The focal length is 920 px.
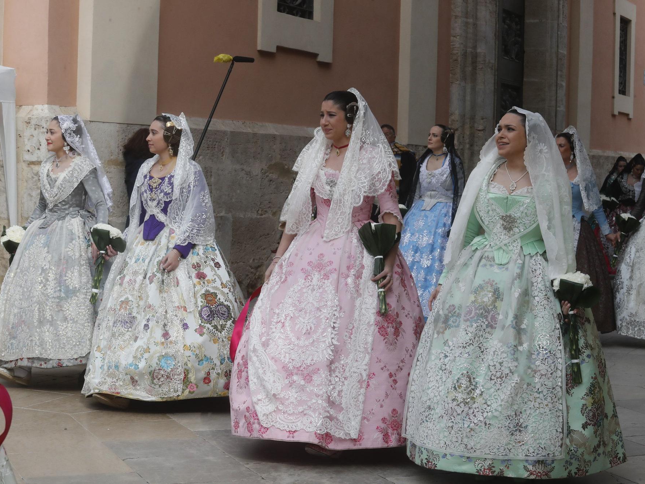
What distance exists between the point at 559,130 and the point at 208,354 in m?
10.2

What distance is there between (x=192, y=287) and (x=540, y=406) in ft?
8.01

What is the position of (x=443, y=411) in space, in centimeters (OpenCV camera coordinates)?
(55, 77, 414)

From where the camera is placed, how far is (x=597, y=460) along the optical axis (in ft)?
13.6

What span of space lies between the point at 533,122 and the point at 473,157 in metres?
8.27

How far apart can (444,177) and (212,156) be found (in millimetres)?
2336

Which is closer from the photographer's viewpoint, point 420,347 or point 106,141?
point 420,347

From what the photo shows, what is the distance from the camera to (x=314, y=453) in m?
4.68

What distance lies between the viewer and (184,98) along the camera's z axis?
9107mm

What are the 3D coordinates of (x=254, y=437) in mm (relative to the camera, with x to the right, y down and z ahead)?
(-337, 974, 4580)

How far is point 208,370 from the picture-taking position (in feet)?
18.2

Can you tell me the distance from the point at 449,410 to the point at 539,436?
406 millimetres

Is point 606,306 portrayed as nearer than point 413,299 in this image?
No

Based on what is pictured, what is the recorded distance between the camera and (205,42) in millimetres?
9263

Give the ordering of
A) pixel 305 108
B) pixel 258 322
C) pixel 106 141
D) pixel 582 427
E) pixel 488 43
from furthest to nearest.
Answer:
pixel 488 43
pixel 305 108
pixel 106 141
pixel 258 322
pixel 582 427

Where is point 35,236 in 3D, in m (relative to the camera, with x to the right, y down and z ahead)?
(-1.97, -0.04, 6.29)

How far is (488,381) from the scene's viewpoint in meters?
4.10

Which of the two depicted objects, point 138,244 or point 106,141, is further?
point 106,141

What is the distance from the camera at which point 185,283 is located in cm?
566

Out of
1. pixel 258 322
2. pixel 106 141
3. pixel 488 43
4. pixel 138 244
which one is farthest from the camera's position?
pixel 488 43

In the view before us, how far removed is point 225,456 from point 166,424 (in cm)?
74

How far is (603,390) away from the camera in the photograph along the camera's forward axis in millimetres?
4252

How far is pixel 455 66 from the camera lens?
12.5m
